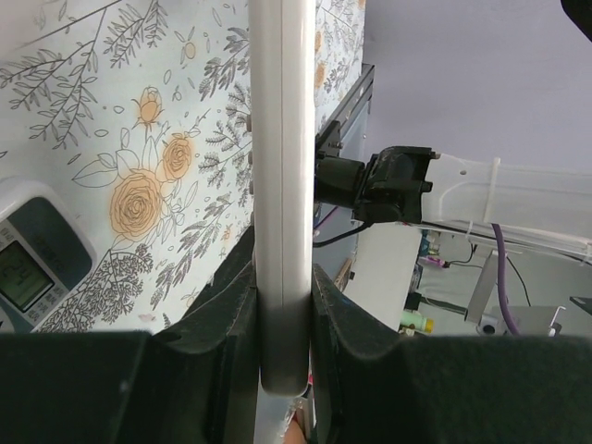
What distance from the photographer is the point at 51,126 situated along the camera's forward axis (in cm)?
15.1

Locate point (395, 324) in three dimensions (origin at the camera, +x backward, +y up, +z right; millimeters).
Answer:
(-2647, -722, 780)

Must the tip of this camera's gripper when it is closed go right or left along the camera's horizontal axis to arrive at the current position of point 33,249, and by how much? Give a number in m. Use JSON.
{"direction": "left", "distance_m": 0.098}

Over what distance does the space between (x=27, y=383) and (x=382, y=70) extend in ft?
2.309

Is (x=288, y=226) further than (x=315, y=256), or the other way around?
(x=315, y=256)

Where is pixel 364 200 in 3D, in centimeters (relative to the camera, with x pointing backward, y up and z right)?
(-42.8, 3.0, 9.0)

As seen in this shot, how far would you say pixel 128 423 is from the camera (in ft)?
0.096

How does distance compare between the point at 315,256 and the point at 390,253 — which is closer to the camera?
the point at 315,256

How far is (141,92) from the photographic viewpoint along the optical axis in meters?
0.191

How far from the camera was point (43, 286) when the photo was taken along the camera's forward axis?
5.77 inches

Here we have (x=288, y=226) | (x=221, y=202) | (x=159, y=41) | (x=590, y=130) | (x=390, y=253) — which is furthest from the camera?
(x=390, y=253)

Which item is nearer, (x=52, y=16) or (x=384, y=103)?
(x=52, y=16)

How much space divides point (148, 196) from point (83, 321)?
76 mm

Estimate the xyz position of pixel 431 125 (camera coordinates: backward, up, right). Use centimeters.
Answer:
(-67.1, 18.6, 26.5)

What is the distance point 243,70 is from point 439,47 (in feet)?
1.465

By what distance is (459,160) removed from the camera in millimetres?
383

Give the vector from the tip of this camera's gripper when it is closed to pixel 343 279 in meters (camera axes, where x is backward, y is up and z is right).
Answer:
(-0.711, -0.111, 0.131)

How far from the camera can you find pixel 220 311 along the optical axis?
9.1 cm

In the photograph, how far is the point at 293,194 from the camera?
9.6cm

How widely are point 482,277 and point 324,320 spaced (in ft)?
2.726

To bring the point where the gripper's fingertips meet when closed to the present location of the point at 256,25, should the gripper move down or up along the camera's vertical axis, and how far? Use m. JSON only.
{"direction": "up", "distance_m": 0.064}

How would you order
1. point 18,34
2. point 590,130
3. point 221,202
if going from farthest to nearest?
point 590,130
point 221,202
point 18,34

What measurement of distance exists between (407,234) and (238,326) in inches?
128.57

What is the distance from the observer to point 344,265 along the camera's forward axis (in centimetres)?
86.9

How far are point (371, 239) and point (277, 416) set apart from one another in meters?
2.664

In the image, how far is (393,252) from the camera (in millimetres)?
3064

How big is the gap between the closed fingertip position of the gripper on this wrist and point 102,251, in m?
0.106
